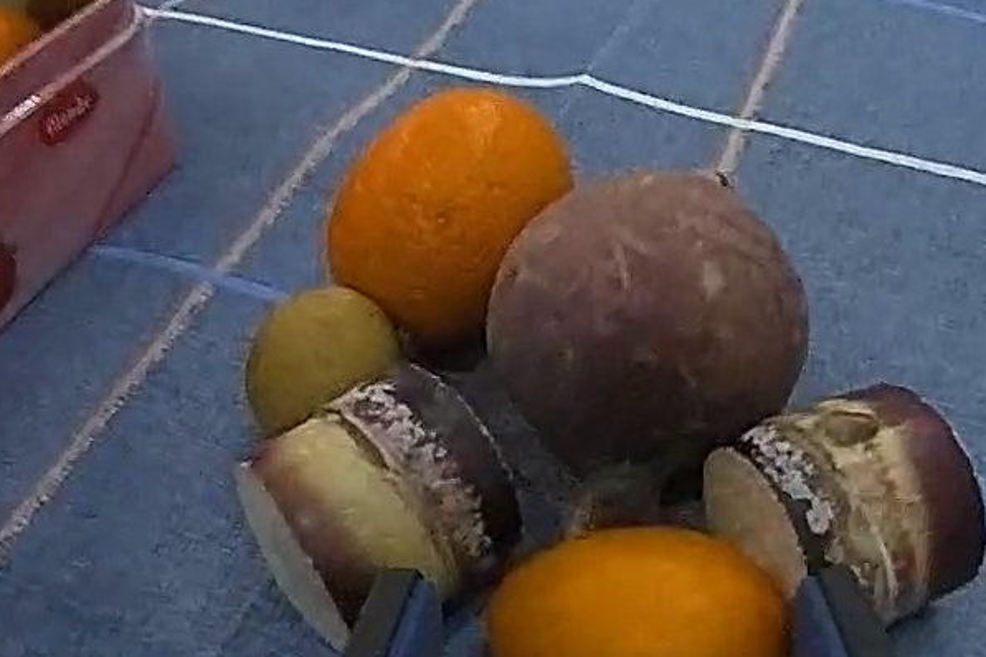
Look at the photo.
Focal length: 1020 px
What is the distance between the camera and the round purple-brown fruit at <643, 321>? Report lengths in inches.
5.3 inches.
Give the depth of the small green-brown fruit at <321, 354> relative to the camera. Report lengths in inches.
5.9 inches.
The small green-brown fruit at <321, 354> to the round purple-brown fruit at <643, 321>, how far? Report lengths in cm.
5.2 centimeters.
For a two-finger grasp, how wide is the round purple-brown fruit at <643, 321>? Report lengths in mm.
44 millimeters.
